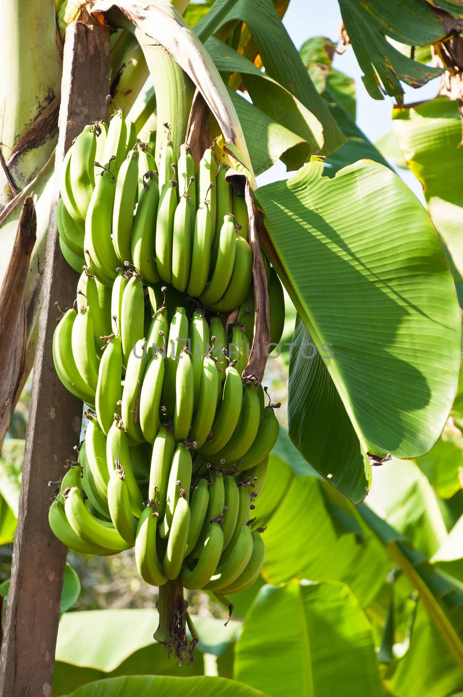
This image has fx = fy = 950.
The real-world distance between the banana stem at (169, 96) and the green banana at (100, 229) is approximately 0.24 m.
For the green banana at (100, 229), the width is 0.03 m.
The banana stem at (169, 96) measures 0.05 m across.
